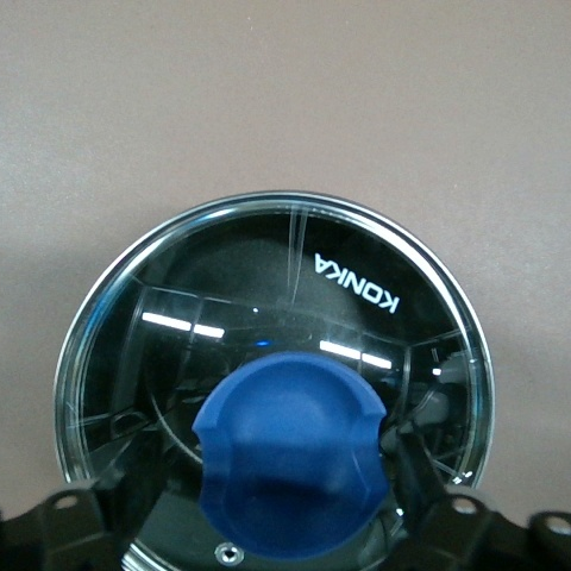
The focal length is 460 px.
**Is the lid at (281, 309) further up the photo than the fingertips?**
yes

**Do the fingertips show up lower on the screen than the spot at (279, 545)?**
no

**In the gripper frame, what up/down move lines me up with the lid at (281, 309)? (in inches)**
up by 2.0 inches

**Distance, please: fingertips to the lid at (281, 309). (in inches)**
2.4 inches

